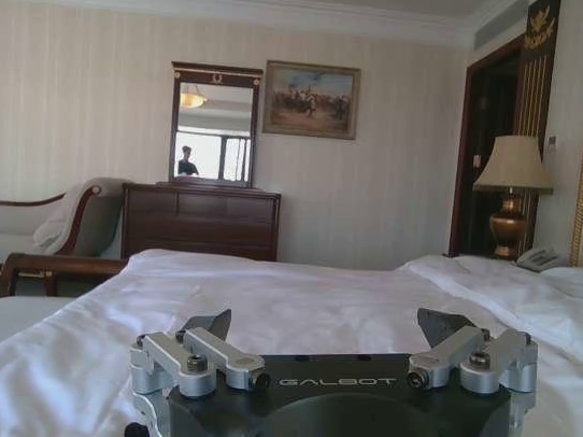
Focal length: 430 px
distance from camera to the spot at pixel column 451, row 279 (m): 1.44
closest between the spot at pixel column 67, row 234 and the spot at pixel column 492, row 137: spot at pixel column 67, row 234
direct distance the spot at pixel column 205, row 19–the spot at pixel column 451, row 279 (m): 3.06
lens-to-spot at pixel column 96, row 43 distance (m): 3.49
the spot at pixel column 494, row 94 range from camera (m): 3.51
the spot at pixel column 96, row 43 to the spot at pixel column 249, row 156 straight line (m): 1.54
